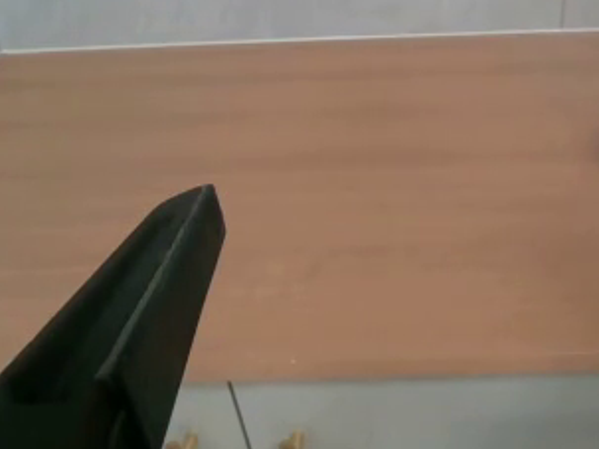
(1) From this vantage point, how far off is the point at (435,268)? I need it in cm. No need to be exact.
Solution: Roughly 46 cm.
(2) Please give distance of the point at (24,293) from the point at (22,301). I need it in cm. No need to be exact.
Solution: Roughly 1 cm.
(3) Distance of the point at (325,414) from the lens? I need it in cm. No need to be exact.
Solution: Roughly 43 cm.
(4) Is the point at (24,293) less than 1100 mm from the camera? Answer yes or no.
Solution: Yes.
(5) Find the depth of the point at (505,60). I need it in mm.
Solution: Roughly 778 mm.
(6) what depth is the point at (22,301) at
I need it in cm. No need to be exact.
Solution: Roughly 50 cm.
